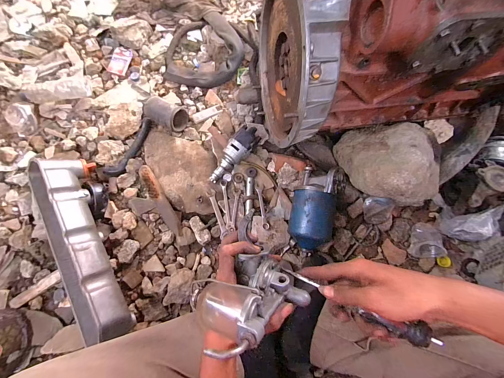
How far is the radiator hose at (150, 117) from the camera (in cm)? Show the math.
Edge pixels: (160, 97), (110, 177)
True size ≈ 28.5 cm
Size in the image = √((160 - 110)² + (177 - 97)²) = 94 px
Focal length ≈ 240 px
Distance = focal length · true size / size in the image = 240 · 28.5 / 94 = 72.8 cm
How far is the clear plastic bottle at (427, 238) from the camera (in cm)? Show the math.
Edge pixels: (407, 251), (447, 251)
True size ≈ 10.7 cm
Size in the image = 447 - 407 = 40 px
Distance = focal length · true size / size in the image = 240 · 10.7 / 40 = 64.2 cm
